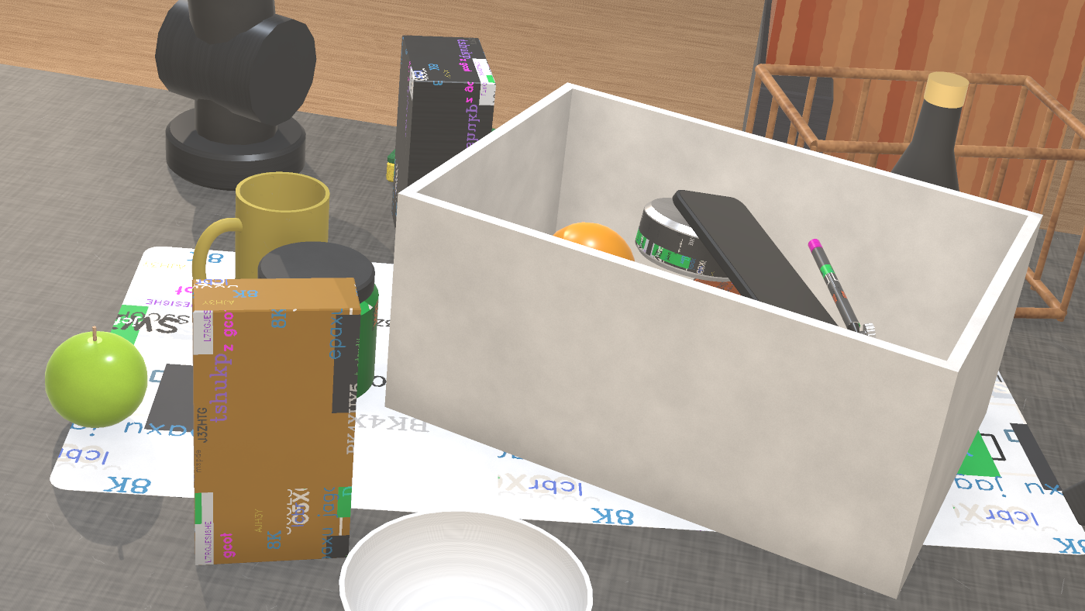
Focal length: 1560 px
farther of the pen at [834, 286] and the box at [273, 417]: The pen.
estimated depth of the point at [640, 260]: 127.4 cm.
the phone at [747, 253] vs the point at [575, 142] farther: The point at [575, 142].
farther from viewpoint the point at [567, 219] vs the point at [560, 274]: The point at [567, 219].
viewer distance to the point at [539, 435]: 106.9 cm.
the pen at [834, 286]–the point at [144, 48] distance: 273.1 cm.
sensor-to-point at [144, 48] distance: 351.4 cm.
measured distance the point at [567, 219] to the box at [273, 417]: 44.2 cm.
